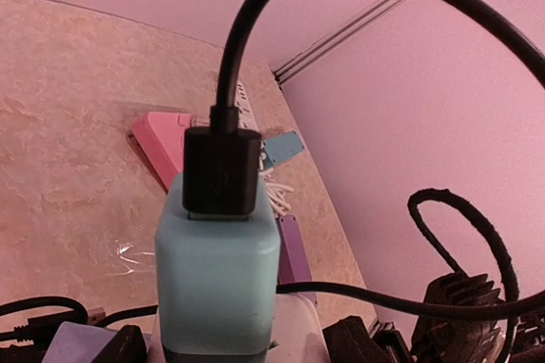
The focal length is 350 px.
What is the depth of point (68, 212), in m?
0.336
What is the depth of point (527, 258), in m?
0.549
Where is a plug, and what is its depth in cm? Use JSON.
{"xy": [222, 158], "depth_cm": 6.6}
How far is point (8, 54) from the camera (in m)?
0.350
